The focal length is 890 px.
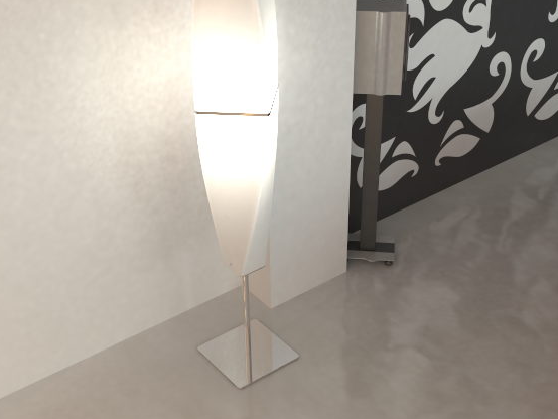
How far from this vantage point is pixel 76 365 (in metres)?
3.30

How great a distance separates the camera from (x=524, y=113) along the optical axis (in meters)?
4.46

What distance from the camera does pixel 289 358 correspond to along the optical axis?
331cm

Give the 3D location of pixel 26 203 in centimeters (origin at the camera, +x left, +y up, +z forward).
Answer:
(82, 2, 288)

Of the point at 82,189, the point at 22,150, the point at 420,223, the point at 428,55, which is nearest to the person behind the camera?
the point at 22,150

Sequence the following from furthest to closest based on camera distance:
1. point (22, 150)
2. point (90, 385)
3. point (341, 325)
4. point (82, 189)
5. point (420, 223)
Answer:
point (420, 223) > point (341, 325) > point (90, 385) > point (82, 189) > point (22, 150)

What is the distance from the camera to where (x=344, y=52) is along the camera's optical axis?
3218 millimetres

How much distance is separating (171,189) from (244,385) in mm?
752

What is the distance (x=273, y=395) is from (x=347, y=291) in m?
0.67

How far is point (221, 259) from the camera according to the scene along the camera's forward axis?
3.56 m

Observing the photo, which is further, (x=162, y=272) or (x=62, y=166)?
(x=162, y=272)

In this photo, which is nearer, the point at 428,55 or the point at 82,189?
the point at 82,189

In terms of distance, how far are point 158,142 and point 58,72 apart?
1.60 feet

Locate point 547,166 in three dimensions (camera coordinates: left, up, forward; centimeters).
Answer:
(-132, 21, 449)

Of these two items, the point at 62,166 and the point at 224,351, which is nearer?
the point at 62,166

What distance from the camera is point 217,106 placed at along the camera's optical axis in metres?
2.68

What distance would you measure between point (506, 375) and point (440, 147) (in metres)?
1.27

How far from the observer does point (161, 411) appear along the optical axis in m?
3.09

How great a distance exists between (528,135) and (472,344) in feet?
5.17

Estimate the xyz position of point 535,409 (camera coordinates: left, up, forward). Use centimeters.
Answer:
(-87, -68, 310)

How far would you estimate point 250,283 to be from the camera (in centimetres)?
364

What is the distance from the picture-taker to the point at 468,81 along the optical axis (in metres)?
4.08

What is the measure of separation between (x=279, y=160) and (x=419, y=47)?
3.05 feet
